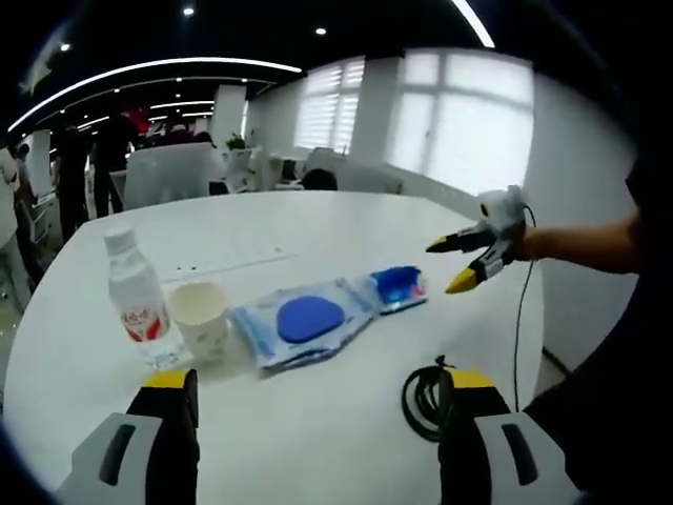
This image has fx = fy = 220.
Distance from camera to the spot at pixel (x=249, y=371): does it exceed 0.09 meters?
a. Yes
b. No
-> a
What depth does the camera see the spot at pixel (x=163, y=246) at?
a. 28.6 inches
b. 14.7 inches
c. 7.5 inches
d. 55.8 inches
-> b
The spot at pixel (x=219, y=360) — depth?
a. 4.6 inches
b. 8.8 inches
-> b
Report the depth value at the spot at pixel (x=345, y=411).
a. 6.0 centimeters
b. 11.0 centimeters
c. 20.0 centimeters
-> c
